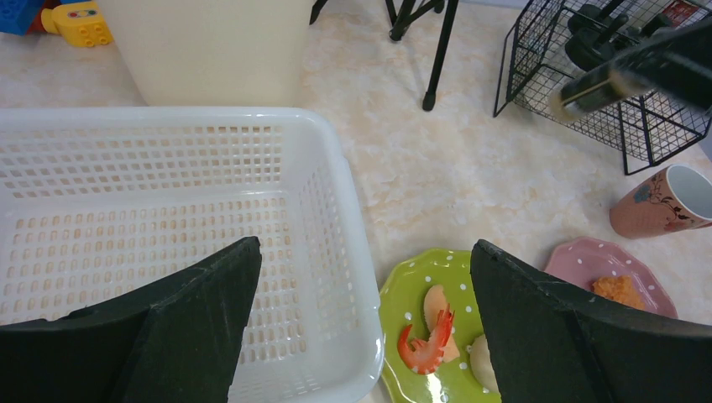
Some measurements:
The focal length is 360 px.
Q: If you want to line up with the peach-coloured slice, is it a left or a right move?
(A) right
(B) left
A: (A)
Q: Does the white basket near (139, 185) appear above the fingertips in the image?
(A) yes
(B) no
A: (A)
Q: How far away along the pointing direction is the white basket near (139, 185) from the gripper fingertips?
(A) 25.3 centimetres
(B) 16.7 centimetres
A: (B)
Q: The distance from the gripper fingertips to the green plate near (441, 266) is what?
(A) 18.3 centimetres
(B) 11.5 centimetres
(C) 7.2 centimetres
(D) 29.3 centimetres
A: (D)
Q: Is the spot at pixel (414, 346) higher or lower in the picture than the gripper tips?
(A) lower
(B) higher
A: (A)
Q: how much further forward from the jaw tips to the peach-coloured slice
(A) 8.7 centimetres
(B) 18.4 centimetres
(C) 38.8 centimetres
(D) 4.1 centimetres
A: (A)
